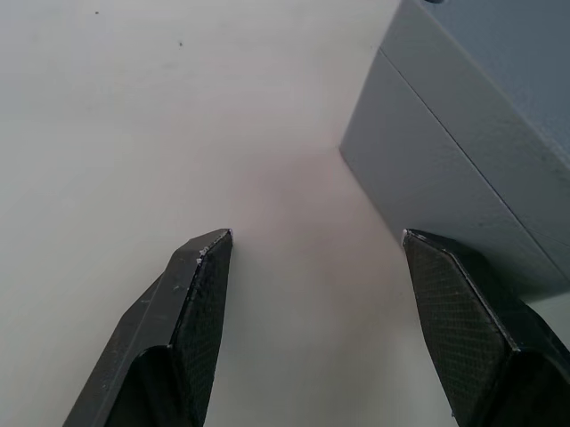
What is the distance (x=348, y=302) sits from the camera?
3.88 inches

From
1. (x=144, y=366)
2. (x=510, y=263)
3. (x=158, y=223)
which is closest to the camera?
(x=144, y=366)

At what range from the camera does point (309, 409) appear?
84 millimetres

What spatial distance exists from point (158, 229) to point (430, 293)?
0.074m

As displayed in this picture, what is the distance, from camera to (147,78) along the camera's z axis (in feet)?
0.421

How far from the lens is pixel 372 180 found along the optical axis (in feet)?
0.363

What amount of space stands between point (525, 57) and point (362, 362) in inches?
3.11

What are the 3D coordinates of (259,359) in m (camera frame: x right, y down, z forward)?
(-0.007, 0.037, 0.088)

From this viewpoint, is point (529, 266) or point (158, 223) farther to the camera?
point (158, 223)

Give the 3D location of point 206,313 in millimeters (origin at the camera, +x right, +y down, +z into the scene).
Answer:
(-16, 20, 70)

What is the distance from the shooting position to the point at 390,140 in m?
0.096

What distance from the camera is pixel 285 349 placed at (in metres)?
0.090

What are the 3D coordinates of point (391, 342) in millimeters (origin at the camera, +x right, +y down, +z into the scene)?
(28, 35, 93)

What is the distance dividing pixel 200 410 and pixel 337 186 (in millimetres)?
76

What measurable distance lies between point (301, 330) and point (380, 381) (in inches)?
0.92

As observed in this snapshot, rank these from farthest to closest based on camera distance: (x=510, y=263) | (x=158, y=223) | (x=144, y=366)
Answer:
1. (x=158, y=223)
2. (x=510, y=263)
3. (x=144, y=366)

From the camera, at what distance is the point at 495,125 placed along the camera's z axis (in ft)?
0.224

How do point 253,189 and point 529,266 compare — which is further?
point 253,189

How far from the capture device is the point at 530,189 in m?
0.066

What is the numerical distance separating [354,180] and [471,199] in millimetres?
45

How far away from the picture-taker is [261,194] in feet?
0.365

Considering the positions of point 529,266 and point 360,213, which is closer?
point 529,266
